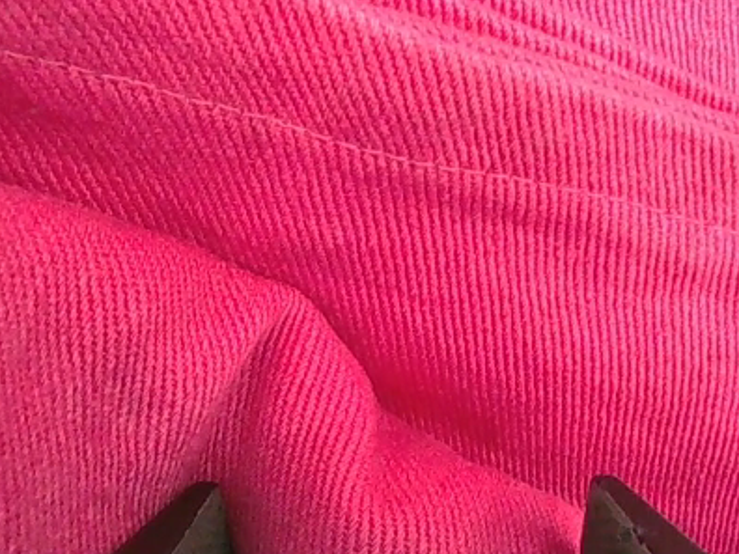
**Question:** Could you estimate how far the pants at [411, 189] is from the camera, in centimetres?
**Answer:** 9.3

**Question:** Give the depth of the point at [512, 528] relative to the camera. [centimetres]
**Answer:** 9.0

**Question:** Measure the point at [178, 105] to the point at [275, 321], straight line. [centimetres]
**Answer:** 2.8

